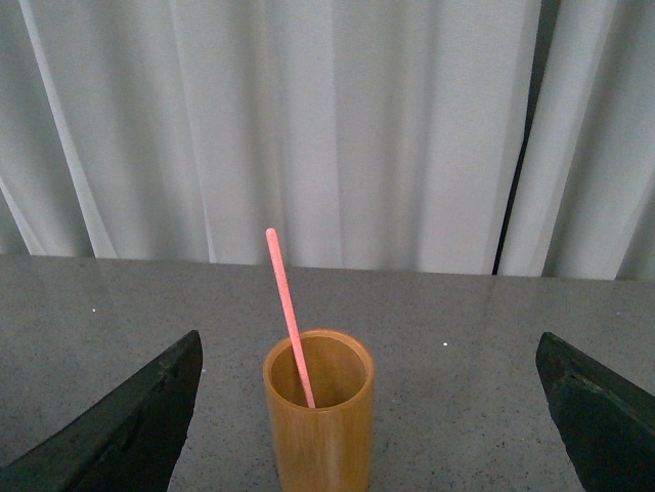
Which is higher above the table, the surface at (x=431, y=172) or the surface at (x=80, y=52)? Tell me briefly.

Of the surface at (x=431, y=172) and the surface at (x=80, y=52), the surface at (x=80, y=52) is higher.

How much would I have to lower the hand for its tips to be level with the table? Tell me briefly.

To bring its tips level with the table, the hand must descend 10.8 inches.

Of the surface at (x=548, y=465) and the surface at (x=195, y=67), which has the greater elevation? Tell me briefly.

The one that's higher is the surface at (x=195, y=67).

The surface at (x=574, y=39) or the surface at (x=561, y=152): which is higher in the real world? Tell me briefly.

The one that's higher is the surface at (x=574, y=39).

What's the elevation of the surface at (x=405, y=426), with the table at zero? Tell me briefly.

The surface at (x=405, y=426) is 0.0 inches above the table.

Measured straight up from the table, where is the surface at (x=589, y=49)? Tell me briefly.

The surface at (x=589, y=49) is 12.2 inches above the table.

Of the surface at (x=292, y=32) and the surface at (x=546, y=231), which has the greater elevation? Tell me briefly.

Of the surface at (x=292, y=32) and the surface at (x=546, y=231), the surface at (x=292, y=32) is higher.

